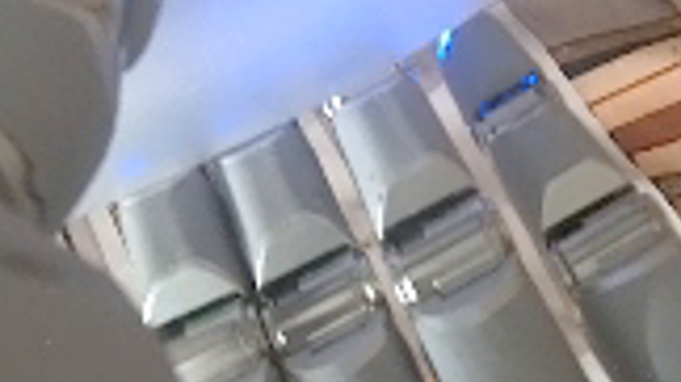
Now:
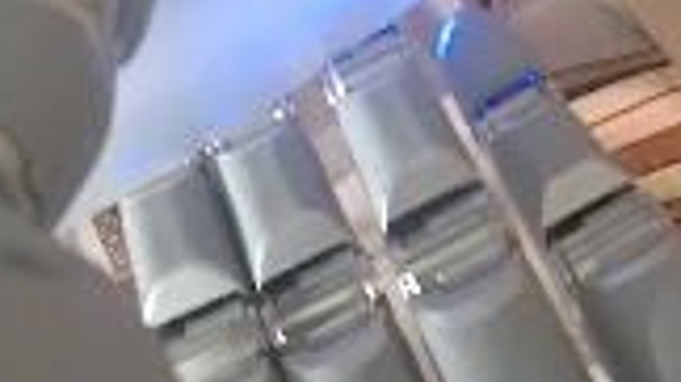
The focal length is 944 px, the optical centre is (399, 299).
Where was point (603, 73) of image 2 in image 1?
[625, 40]
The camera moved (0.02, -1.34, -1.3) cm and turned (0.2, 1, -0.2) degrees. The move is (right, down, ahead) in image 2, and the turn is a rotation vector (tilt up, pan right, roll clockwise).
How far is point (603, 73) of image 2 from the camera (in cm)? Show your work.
Match in image 1: (625, 40)
Lens distortion: small, but non-square pixels can throw off triangulation
Estimated depth ≈ 60.5 cm
